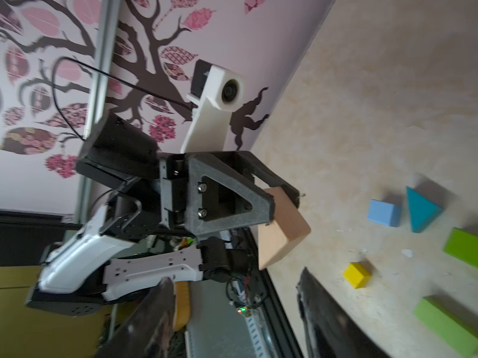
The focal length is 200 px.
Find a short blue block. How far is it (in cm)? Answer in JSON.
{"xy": [383, 211], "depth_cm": 28.6}
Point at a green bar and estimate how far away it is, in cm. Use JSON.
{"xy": [459, 336], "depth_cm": 21.2}
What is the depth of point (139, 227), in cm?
27.3
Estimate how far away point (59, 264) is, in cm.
31.5
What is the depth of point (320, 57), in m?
0.483
